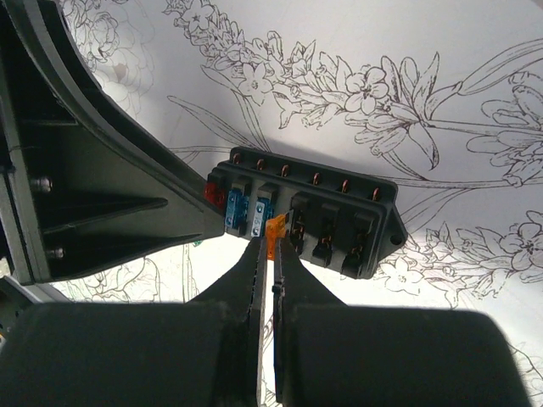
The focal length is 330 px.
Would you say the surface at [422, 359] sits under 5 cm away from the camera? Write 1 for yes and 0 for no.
1
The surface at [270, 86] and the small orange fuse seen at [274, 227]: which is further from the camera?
The surface at [270, 86] sits farther back.
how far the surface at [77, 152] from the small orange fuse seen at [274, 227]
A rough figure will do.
Estimated: 8 cm.
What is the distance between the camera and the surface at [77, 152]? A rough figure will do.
13 cm, roughly.
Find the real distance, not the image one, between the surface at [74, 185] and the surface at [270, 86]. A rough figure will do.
Approximately 11 cm.
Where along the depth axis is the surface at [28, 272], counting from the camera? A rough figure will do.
13 cm, roughly.
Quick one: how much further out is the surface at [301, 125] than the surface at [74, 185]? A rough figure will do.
Depth difference is 5 cm.
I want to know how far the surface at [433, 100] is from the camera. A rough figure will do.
The depth is 15 cm.
